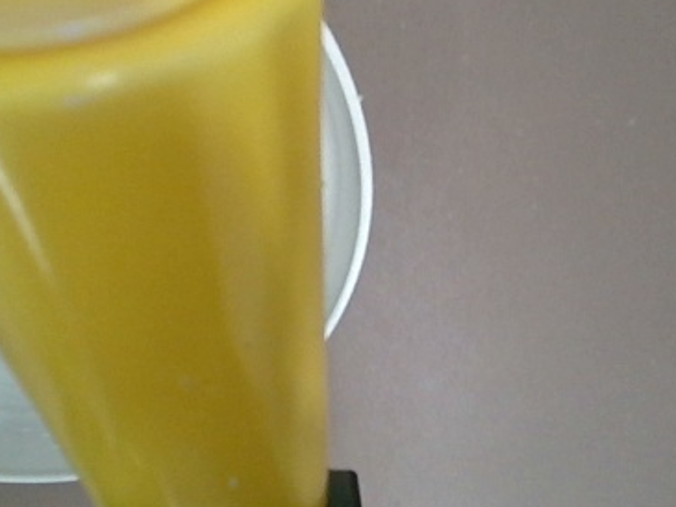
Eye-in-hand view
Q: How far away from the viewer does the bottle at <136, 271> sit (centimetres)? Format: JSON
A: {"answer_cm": 8.3}
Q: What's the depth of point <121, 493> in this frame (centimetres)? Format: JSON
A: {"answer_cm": 10.3}
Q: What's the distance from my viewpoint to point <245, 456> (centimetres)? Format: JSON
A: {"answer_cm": 10.3}
